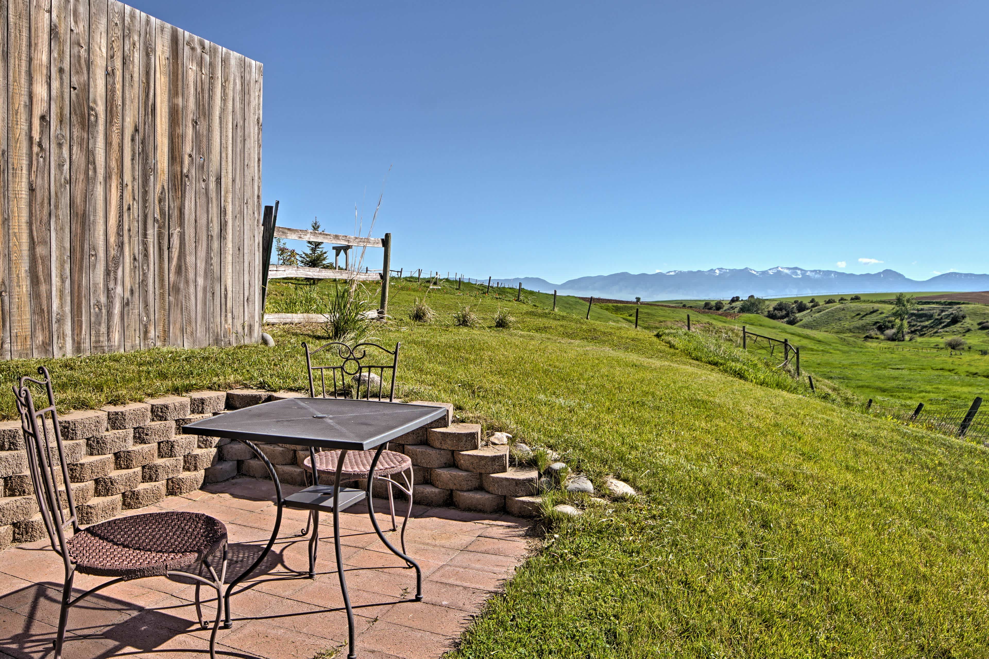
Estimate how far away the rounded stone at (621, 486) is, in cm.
350.6
